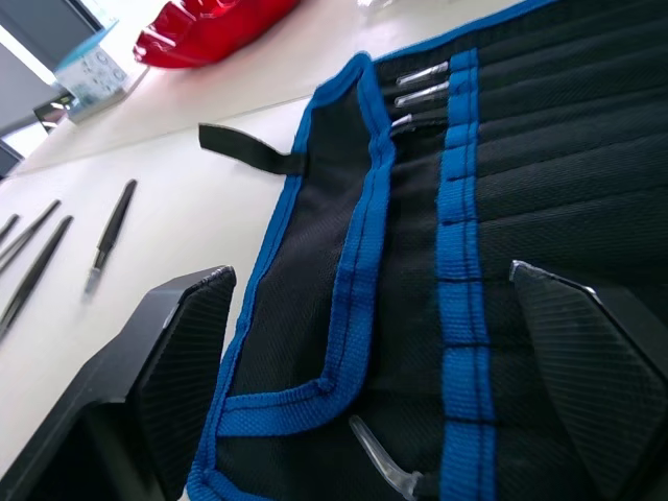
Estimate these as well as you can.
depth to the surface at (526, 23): 17.4cm
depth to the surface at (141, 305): 7.4cm
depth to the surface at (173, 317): 6.9cm
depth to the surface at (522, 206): 12.0cm
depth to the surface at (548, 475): 8.4cm
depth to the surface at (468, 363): 10.2cm
